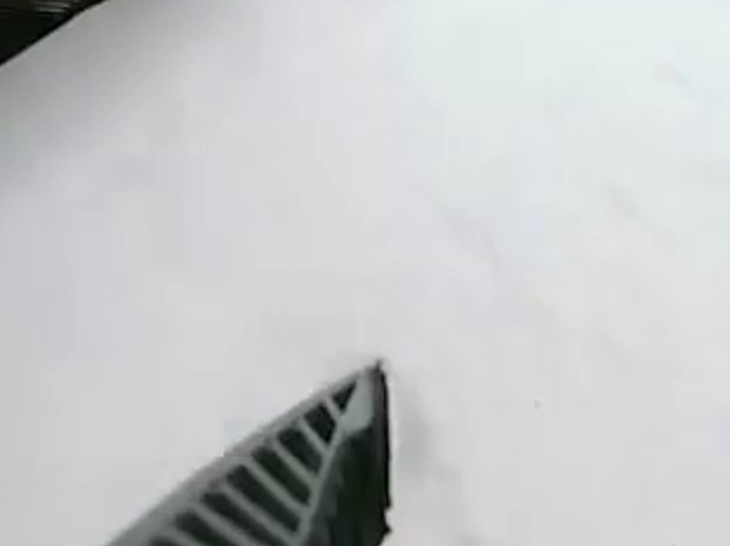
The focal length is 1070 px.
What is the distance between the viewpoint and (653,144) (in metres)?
0.35

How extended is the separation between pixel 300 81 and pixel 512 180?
0.313 feet

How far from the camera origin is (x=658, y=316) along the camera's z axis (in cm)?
31.8

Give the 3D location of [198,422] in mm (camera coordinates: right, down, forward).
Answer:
(-49, 44, 329)

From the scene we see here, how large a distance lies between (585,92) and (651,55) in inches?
1.16

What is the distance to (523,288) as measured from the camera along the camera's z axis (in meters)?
0.33

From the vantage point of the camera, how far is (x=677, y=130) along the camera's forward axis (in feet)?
1.16

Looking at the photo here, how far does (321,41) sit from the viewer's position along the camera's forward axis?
409 mm

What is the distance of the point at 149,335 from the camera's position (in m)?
0.35

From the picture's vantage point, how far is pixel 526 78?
0.38 metres

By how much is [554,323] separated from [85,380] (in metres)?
0.15

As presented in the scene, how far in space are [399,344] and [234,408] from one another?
53 mm

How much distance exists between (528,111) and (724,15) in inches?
3.29

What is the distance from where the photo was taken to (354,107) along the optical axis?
386 mm

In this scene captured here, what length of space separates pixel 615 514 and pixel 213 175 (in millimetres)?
182

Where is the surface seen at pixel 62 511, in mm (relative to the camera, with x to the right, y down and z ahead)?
(-87, 68, 322)

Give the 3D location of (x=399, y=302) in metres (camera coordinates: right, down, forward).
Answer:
(0.011, 0.009, 0.338)

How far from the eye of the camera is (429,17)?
1.326 feet
